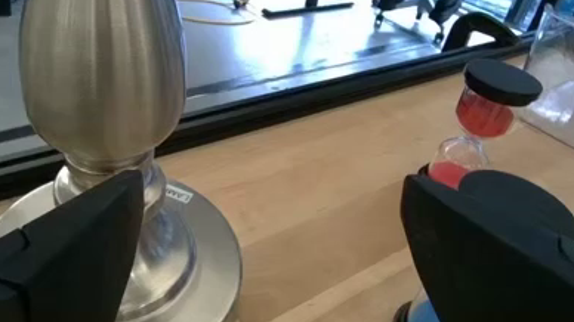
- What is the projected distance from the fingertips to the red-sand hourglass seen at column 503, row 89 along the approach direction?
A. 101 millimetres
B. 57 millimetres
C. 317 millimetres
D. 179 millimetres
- D
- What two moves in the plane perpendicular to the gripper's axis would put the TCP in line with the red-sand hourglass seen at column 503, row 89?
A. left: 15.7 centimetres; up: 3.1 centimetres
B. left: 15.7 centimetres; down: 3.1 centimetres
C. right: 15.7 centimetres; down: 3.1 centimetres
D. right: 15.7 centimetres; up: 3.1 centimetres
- C
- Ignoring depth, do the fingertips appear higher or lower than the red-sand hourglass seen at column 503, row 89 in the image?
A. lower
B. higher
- A
